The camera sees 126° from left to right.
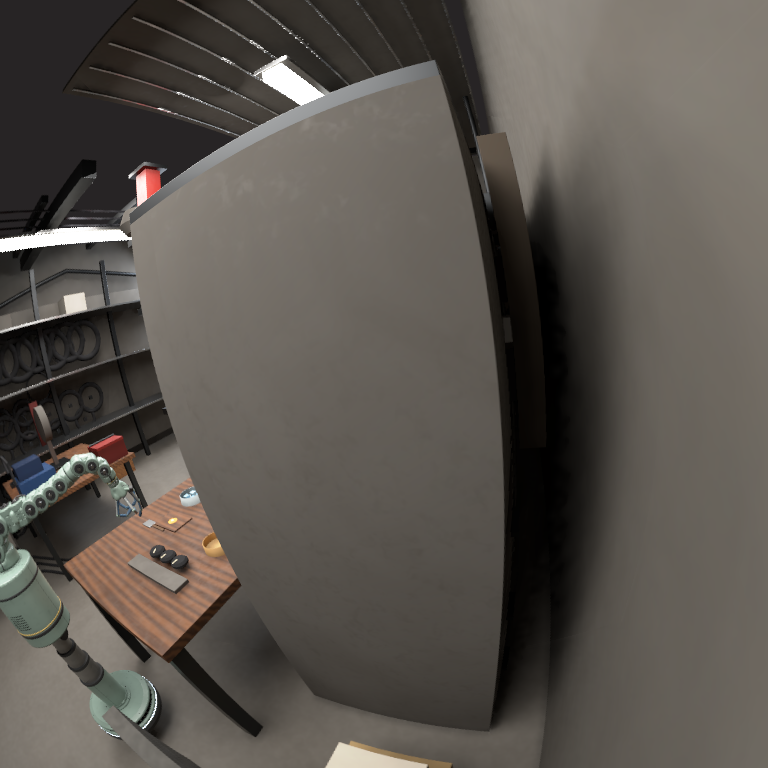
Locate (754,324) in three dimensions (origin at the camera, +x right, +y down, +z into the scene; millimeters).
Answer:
(299, -48, 166)

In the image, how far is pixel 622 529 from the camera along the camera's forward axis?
1.788ft

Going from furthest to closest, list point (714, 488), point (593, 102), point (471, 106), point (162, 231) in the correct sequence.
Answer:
point (471, 106) → point (162, 231) → point (593, 102) → point (714, 488)

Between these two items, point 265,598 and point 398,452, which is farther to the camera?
point 265,598

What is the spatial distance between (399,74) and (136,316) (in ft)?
22.808

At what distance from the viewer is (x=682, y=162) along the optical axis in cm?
21.2

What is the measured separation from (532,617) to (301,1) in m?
3.929

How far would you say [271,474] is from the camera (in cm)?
80.6

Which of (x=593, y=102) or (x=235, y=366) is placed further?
(x=235, y=366)

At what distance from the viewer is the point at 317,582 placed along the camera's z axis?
0.890 metres

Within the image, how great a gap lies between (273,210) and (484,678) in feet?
4.653

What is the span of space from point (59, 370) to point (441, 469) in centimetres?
630.3

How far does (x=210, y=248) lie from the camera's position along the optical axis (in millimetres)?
679

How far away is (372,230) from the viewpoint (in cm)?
55.6

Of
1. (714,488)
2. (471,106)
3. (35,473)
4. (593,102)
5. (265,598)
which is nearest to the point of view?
(714,488)

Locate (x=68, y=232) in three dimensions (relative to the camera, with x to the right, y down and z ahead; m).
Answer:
(-4.054, -1.947, 2.899)

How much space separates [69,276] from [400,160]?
22.623ft

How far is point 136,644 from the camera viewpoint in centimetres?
138.2

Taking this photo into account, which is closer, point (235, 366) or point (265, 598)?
point (235, 366)

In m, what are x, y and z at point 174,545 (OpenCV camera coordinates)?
(-1.065, 0.821, 1.430)

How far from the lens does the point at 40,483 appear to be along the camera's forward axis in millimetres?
2053

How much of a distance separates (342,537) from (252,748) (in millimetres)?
1495

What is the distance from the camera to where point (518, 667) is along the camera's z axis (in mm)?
1275
